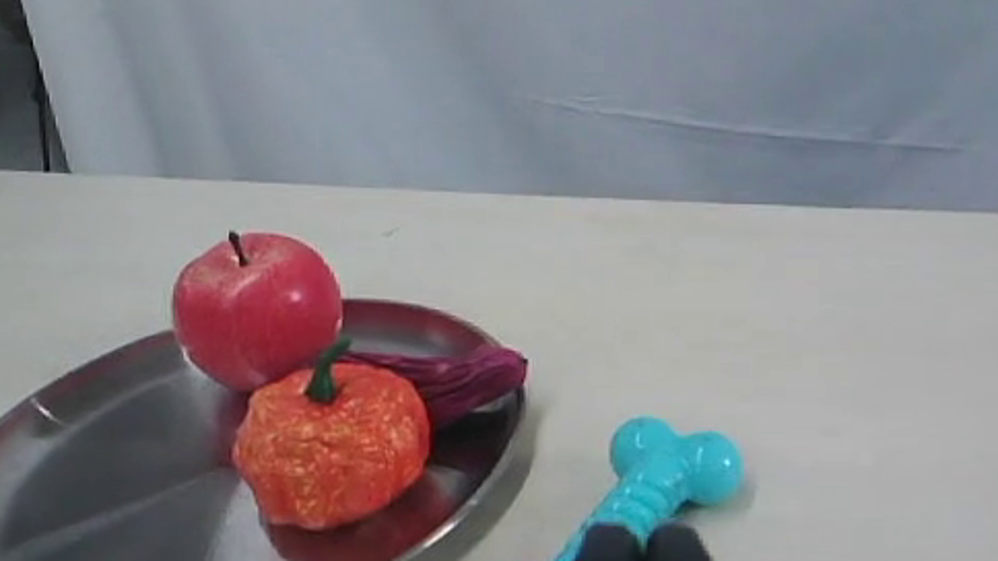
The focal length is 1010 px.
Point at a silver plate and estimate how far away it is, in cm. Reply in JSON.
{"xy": [106, 512], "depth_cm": 45.1}
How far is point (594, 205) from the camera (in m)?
0.708
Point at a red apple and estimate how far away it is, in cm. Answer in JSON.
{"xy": [256, 310], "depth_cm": 49.0}
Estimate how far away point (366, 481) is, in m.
0.414
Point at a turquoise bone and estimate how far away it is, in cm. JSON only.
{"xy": [652, 479], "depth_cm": 40.7}
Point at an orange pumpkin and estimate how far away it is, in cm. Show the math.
Location: (335, 444)
Endpoints: (251, 490), (417, 390)
Apparent size = √((417 - 251)² + (490 - 390)²) = 194 px
Real size ≈ 7.8 cm
Depth = focal length × real size / apparent size = 1010 × 7.8 / 194 = 40.6 cm
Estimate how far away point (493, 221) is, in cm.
69.9
